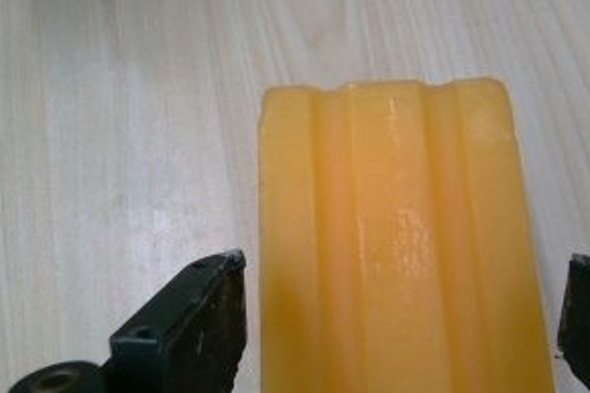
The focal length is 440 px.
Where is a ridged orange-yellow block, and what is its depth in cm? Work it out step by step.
Pixel: (409, 391)
Endpoints: (261, 291), (536, 280)
Apparent span = √((536 − 261)² + (291 − 280)²) = 275 px
True span ≈ 7.0 cm
Distance = focal length × true span / apparent span = 440 × 7.0 / 275 = 11.2 cm
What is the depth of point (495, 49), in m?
0.226
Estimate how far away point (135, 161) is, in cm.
21.1
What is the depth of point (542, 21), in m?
0.230
